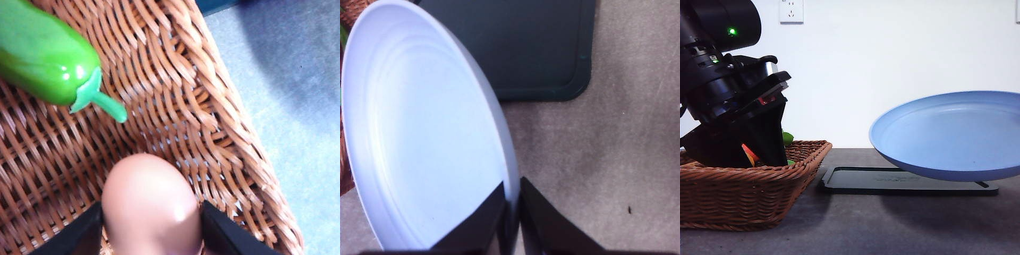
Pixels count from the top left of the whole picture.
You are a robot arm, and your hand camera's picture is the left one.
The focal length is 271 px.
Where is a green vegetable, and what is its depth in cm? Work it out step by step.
Location: (26, 51)
Edge pixels: (24, 90), (63, 22)
Apparent span = √((63 - 24)² + (90 - 22)²) = 78 px
Actual span ≈ 3.0 cm
Distance = focal length × actual span / apparent span = 271 × 3.0 / 78 = 10.4 cm
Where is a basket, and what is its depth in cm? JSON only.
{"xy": [220, 138], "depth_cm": 11.8}
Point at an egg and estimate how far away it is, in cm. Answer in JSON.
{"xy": [151, 217], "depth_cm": 11.0}
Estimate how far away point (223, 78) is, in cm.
11.0
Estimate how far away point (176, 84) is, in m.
0.117
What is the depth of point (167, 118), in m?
0.126
